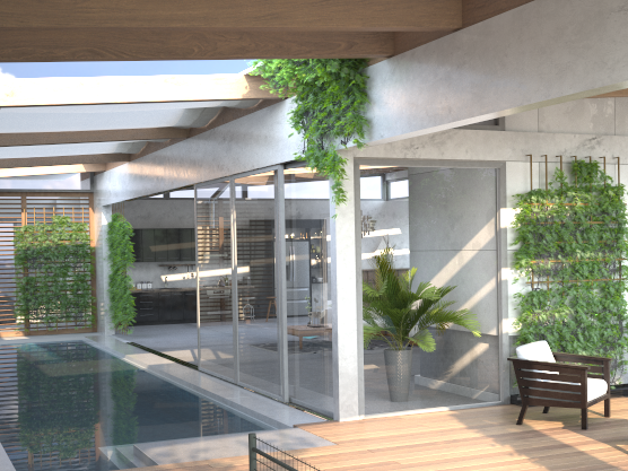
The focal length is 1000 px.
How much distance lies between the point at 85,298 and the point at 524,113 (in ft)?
45.0

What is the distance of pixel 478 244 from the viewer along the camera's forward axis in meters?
10.7

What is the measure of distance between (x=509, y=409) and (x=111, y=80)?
535cm

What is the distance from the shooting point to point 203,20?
694 cm

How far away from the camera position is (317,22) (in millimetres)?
7247

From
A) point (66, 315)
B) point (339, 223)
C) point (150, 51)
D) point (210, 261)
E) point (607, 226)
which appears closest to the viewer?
point (150, 51)

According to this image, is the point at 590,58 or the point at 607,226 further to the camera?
the point at 607,226

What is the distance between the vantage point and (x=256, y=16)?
7.08 meters

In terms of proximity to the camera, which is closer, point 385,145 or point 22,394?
point 385,145

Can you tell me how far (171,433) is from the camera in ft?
33.3

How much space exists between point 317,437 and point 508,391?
8.50 feet

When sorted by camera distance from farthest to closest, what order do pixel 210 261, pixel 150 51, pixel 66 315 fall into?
pixel 66 315, pixel 210 261, pixel 150 51

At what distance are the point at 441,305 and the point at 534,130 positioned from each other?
2.24 meters

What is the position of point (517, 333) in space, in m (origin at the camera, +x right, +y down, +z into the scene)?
(2.24, 1.08, 10.82)

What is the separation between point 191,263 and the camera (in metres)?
25.1

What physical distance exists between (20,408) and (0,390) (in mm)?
1820

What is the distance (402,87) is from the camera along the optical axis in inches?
338

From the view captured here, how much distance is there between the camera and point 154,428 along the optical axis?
411 inches

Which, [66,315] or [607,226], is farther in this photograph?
[66,315]

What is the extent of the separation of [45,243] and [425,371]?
13457 mm

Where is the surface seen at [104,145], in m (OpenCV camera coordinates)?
(-3.55, -1.53, 17.50)

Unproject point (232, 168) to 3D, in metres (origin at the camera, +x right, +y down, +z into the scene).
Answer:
(-1.05, -0.86, 13.14)

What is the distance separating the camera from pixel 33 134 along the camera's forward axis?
14328 millimetres
